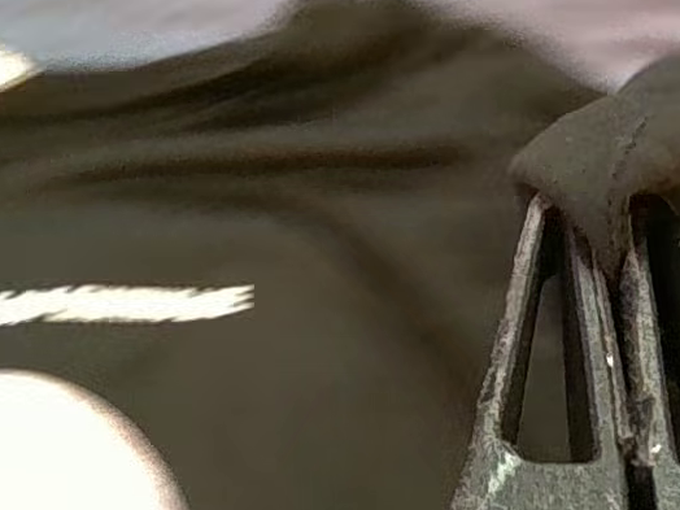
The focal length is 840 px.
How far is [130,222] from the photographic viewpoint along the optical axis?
301 mm

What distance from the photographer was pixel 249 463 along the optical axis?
0.860 ft

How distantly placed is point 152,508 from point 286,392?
49 mm

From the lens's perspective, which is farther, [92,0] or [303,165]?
[92,0]

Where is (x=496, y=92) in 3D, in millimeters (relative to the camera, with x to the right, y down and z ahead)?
(55, -58, 291)

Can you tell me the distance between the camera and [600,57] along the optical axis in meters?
0.301

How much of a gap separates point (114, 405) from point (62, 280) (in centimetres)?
4.7

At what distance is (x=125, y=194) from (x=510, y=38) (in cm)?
14.8

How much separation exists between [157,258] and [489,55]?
13.5 cm

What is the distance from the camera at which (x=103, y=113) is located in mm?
313

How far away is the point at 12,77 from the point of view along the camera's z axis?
0.313 m

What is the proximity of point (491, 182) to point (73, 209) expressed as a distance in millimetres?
141

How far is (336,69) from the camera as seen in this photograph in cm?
30.5

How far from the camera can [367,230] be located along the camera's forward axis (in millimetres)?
275

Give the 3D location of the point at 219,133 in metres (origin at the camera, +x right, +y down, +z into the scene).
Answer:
(-0.040, -0.043, 0.308)

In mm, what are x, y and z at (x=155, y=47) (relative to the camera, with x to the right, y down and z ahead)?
(-67, -78, 332)

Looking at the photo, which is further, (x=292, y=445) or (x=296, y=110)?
(x=296, y=110)

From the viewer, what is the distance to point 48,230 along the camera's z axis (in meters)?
0.304

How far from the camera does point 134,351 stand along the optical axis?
0.282m

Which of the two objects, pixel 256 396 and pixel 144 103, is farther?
pixel 144 103

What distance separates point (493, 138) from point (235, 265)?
9.5cm
